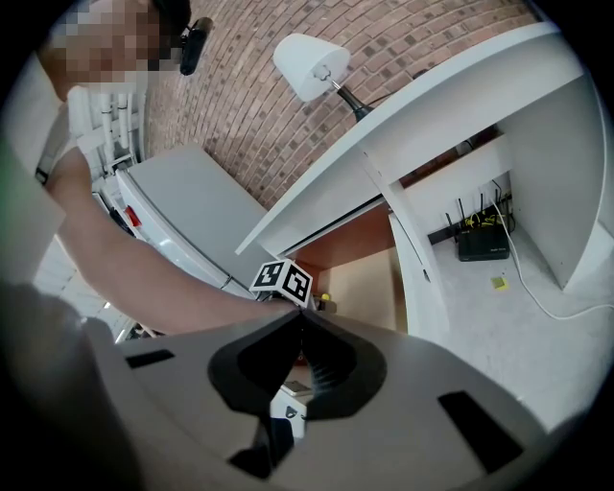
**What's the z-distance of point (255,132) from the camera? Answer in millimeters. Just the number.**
683

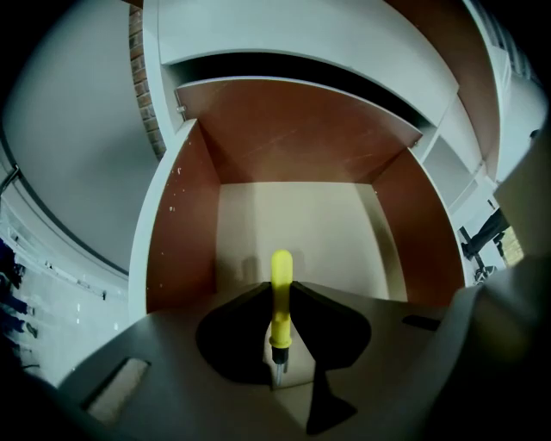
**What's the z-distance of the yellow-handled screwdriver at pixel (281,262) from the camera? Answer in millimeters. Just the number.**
109

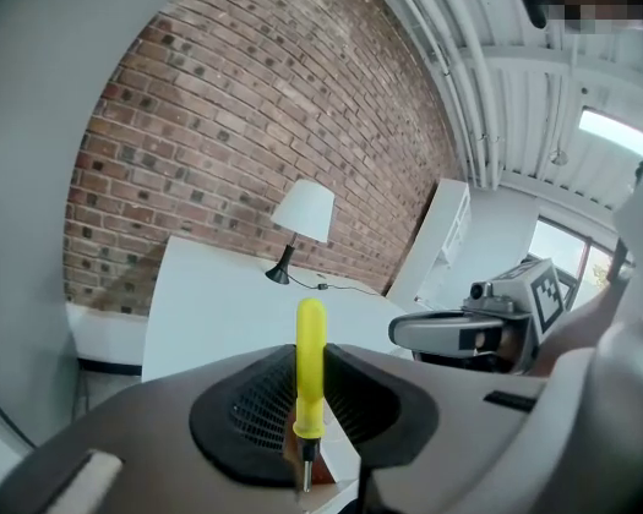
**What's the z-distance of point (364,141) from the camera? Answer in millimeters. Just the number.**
928

